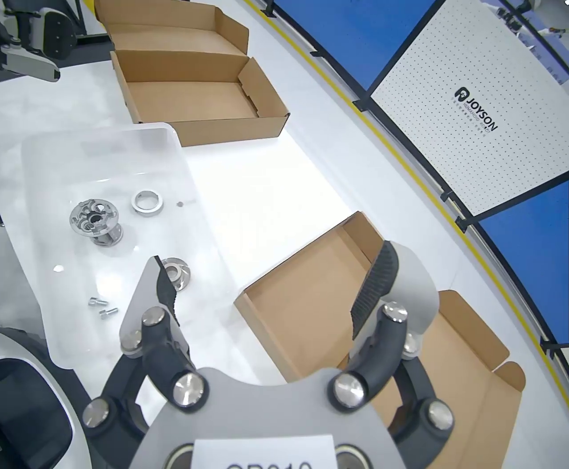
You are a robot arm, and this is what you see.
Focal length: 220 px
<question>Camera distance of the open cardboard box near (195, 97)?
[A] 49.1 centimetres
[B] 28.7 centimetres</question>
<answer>A</answer>
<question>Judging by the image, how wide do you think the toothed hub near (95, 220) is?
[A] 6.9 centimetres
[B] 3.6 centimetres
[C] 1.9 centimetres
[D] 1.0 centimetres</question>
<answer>A</answer>
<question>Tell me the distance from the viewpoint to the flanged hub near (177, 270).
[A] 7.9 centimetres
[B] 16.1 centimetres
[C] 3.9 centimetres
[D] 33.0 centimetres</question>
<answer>D</answer>
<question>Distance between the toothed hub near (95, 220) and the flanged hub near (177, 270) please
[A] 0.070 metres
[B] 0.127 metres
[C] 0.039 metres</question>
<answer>B</answer>
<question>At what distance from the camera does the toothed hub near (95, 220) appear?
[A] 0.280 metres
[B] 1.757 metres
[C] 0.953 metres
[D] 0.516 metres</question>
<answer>A</answer>
